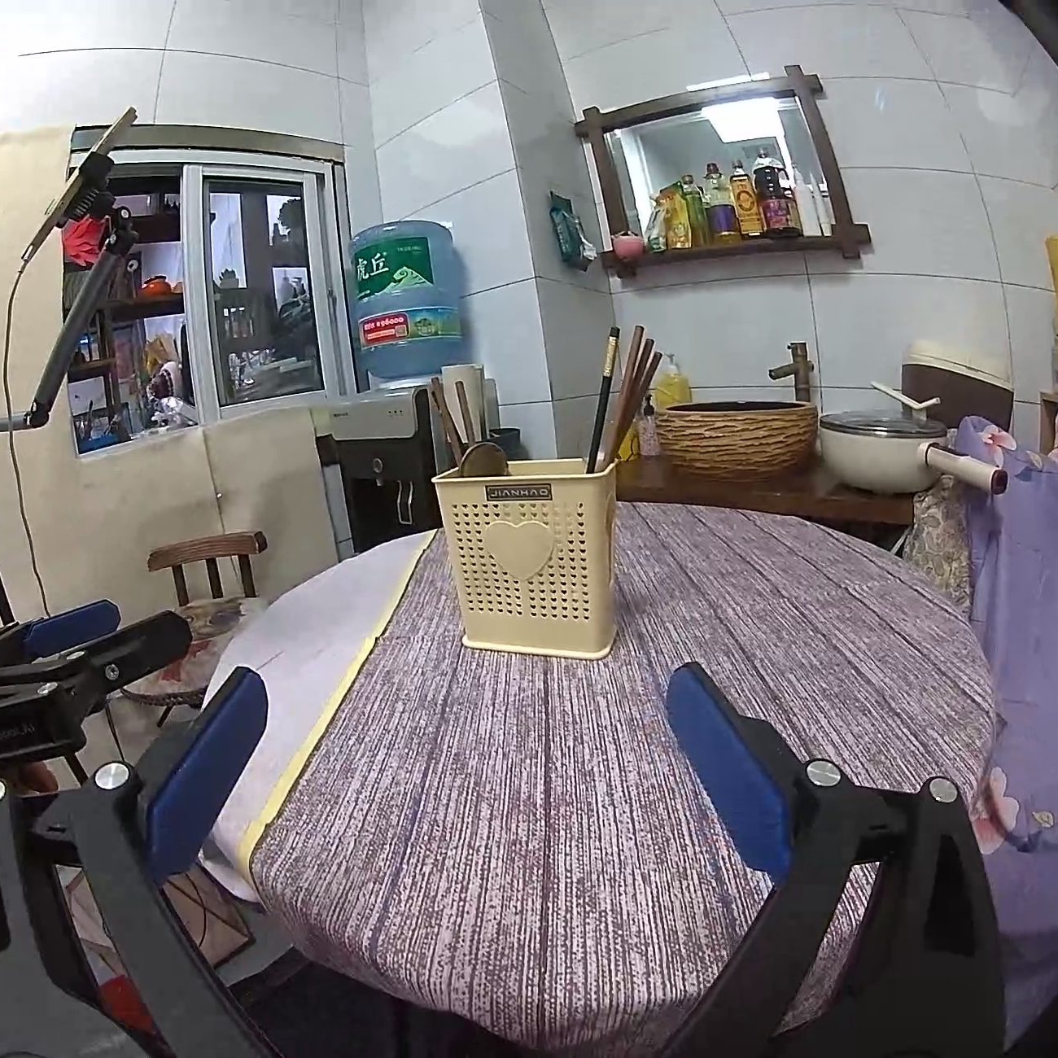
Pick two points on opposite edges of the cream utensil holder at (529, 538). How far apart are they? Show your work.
Actual size ≈ 13.3 cm
Opposite edges: (450, 559), (611, 559)
Size in pixels = 611 - 450 = 161 px
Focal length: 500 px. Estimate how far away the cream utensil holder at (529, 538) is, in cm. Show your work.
Distance = focal length · actual size / size in pixels = 500 · 13.3 / 161 = 41.3 cm
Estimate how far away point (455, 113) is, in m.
1.013
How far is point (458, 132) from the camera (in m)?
1.027
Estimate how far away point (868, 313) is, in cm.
85.4
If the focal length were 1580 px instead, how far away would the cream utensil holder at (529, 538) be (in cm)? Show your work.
Distance = focal length · actual size / size in pixels = 1580 · 13.3 / 161 = 130.5 cm
